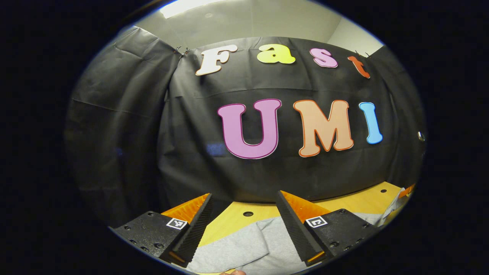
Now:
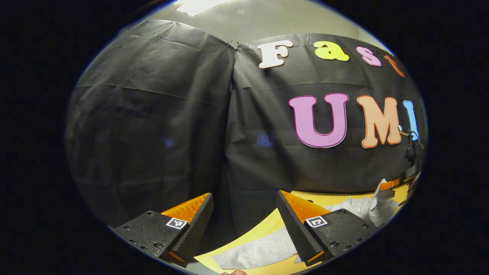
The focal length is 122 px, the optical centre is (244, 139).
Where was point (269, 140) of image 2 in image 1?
[199, 152]
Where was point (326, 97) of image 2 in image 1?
[256, 105]
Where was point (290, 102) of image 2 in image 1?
[219, 111]
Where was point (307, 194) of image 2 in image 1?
[249, 205]
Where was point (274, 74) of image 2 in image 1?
[208, 81]
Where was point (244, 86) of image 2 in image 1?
[177, 95]
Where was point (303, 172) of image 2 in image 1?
[237, 184]
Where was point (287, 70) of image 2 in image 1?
[222, 76]
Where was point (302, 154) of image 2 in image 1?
[233, 165]
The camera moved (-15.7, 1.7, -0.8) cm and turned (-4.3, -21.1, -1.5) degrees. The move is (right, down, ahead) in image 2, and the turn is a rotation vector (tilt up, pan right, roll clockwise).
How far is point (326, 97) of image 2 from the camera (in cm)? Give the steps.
Match in image 1: (256, 105)
Lens distortion: too large to triangulate
Depth by eye ≈ 49.6 cm
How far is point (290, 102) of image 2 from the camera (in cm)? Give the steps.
Match in image 1: (219, 111)
Lens distortion: too large to triangulate
Depth by eye ≈ 62.0 cm
